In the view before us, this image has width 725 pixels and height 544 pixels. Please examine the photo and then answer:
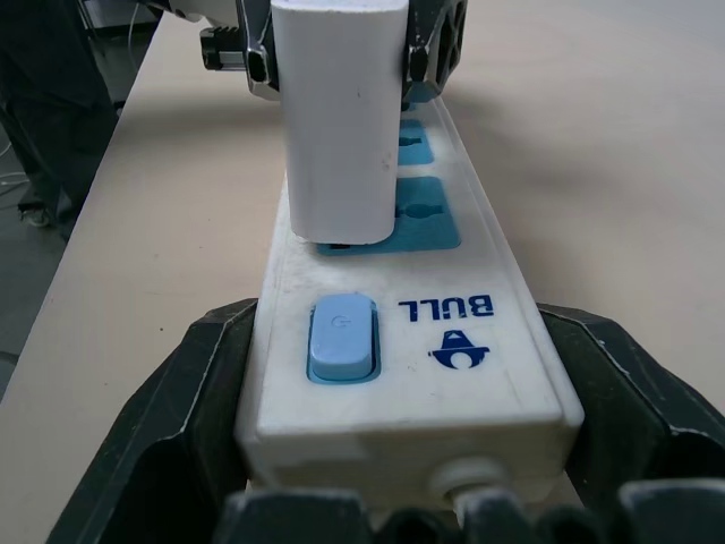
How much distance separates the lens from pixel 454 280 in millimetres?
90

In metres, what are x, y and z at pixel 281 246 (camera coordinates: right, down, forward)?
(-0.017, -0.006, 0.102)

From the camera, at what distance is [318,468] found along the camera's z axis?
0.233ft

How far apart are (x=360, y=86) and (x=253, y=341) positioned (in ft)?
0.159

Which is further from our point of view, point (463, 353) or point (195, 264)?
point (195, 264)

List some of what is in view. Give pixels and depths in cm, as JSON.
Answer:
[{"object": "blue switch", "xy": [341, 336], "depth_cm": 7.7}, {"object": "white charger", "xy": [341, 113], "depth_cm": 7.7}]

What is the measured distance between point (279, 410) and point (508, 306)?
46 mm

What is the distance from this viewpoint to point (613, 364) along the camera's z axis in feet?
0.217

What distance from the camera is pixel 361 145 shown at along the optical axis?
8.1 centimetres

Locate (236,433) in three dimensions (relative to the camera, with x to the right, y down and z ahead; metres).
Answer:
(-0.019, 0.025, 0.068)

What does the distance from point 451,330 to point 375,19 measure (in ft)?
0.174

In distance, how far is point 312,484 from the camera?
7.3 centimetres

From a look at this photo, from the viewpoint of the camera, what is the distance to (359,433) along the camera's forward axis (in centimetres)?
6.8

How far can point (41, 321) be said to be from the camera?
147mm

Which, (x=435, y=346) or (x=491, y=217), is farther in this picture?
(x=491, y=217)

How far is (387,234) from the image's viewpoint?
9.7 centimetres

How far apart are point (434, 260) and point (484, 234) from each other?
16mm

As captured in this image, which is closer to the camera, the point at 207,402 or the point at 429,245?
the point at 207,402
